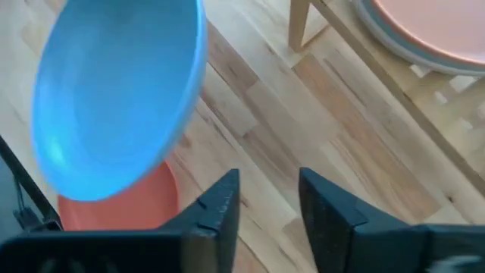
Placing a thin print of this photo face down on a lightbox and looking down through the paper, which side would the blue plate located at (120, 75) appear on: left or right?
Right.

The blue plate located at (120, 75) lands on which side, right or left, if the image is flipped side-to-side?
Right.

